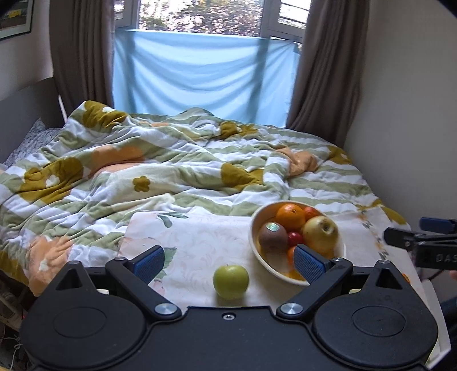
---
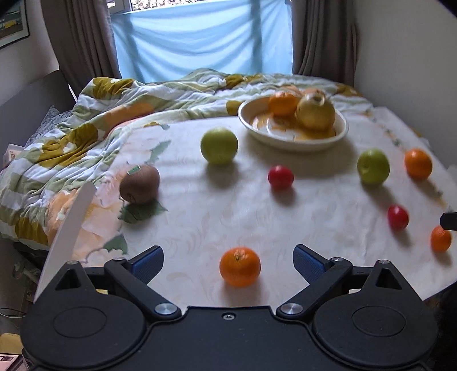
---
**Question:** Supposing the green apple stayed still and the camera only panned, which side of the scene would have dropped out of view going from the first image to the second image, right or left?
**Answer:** right

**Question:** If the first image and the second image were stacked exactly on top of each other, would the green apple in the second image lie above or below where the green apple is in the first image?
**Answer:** above

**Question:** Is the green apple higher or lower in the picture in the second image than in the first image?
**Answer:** higher

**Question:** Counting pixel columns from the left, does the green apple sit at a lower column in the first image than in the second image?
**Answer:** yes

